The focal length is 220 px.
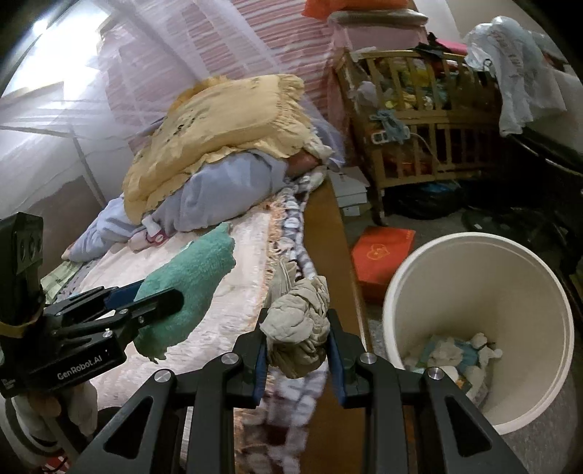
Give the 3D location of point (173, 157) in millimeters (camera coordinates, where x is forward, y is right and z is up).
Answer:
(483, -313, 264)

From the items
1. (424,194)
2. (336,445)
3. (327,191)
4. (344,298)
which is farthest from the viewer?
(424,194)

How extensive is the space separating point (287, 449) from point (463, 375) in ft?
1.103

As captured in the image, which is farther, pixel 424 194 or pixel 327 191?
pixel 424 194

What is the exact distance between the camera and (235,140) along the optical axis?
1.434ft

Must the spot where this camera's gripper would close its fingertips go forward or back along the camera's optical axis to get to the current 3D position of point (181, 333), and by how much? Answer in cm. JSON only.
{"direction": "forward", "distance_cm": 2.4}

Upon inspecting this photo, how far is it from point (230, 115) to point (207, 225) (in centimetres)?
27.5

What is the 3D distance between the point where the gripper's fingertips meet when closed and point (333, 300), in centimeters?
13.3

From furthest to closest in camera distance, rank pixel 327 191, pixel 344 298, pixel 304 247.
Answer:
pixel 327 191
pixel 304 247
pixel 344 298

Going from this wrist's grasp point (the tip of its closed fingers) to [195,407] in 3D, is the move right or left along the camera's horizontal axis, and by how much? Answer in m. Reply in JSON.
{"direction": "left", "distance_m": 0.031}

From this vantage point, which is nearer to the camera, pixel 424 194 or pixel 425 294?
pixel 425 294

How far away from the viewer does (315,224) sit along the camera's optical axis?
39.3cm

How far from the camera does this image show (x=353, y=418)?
14.7 centimetres

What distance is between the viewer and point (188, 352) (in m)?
0.245

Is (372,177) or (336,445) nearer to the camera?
(336,445)

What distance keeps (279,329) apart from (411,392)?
0.061 metres

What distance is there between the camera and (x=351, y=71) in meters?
0.636

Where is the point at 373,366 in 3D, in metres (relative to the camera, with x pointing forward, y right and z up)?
(0.073, 0.030, -0.040)

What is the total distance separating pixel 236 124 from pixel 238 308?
0.399m

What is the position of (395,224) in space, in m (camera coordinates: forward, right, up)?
(1.015, 0.501, 0.167)

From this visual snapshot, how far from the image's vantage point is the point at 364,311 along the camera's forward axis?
0.781 ft

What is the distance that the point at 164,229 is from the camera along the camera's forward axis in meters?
0.634

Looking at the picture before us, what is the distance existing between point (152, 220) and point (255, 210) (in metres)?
0.388

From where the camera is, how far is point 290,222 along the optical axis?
15.42 inches

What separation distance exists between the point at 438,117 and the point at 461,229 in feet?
1.744

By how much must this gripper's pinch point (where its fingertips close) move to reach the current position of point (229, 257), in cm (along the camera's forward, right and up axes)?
(4.4, -5.2, 3.7)

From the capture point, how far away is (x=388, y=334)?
198mm
